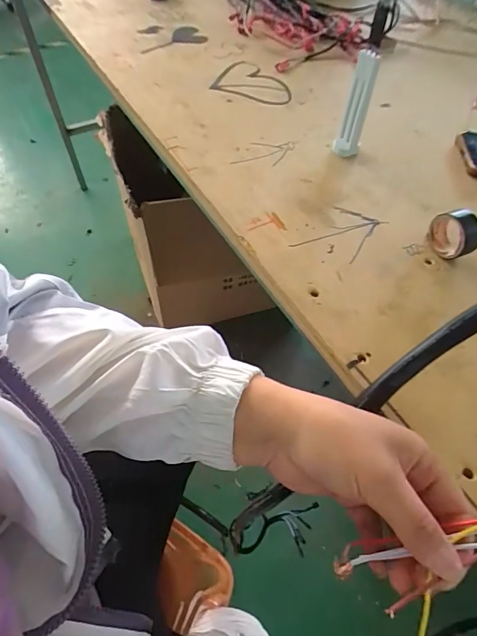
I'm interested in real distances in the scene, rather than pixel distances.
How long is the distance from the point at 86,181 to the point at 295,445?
151.1cm

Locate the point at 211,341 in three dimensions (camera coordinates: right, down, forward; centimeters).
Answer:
(-1.7, 1.5, 26.0)

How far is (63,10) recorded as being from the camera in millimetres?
634

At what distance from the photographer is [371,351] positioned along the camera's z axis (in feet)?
0.980

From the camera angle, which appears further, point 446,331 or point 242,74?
point 242,74

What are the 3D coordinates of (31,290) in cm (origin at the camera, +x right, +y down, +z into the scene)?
(-13.7, -1.8, 26.4)

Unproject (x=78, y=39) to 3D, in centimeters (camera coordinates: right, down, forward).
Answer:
(-22.5, -39.2, 56.3)

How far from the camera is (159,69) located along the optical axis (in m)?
0.538

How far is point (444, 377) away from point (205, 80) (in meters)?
0.452

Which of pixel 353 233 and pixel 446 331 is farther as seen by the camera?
pixel 353 233

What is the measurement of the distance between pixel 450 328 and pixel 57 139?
1.864 metres

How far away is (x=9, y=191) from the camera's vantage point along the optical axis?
1.486 metres

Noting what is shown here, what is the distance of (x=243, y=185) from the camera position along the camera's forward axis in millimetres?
405

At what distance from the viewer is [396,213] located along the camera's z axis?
0.390 metres

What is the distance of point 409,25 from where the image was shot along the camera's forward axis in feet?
2.073

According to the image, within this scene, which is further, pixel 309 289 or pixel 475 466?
pixel 309 289

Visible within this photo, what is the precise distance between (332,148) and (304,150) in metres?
0.031

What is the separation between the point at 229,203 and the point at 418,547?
307 mm

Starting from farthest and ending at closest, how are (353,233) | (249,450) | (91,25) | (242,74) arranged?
(91,25)
(242,74)
(353,233)
(249,450)

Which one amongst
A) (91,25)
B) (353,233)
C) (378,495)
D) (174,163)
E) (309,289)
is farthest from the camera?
(91,25)

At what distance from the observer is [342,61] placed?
56.8 centimetres

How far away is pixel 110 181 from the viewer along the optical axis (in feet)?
4.842

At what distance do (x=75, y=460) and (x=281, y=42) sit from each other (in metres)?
0.613
